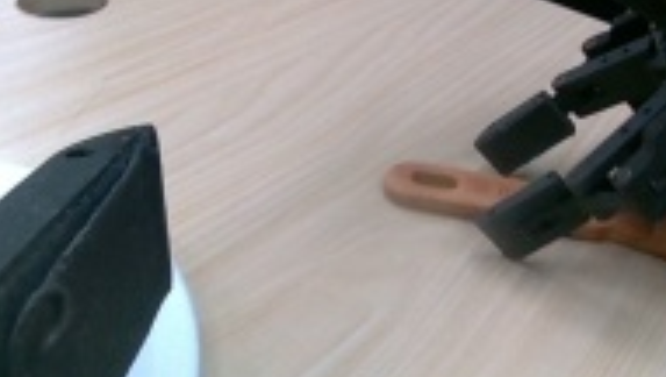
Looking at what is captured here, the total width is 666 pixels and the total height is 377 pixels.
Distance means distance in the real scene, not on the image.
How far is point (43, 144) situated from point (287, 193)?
0.107 m

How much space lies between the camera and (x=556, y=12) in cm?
49.8

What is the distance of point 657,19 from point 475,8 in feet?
0.834

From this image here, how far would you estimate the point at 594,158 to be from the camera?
0.845 feet

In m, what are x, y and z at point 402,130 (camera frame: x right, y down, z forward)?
(0.034, -0.028, 0.363)

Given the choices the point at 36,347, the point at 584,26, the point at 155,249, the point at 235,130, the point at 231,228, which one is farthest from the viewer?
the point at 584,26

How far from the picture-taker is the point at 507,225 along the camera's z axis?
0.277 m

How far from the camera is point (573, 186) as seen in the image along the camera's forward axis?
26.0 centimetres

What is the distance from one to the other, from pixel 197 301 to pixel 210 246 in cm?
2.8

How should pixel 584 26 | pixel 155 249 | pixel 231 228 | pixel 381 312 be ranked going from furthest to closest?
pixel 584 26 > pixel 231 228 > pixel 381 312 > pixel 155 249

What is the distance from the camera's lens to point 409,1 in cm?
48.7

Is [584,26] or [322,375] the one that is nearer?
[322,375]

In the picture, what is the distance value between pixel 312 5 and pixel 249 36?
0.062 meters

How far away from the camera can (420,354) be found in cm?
25.5

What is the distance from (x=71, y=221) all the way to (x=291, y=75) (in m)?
0.327

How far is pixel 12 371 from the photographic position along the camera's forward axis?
6.8cm

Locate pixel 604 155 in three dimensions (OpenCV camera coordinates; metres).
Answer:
(0.094, -0.011, 0.255)

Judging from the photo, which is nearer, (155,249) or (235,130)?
(155,249)

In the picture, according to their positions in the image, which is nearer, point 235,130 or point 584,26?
point 235,130

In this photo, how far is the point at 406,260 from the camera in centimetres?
29.0

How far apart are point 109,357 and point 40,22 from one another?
37.9 centimetres

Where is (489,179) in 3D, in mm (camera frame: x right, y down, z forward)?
(67, -4, 319)

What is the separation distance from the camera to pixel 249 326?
26.0 cm
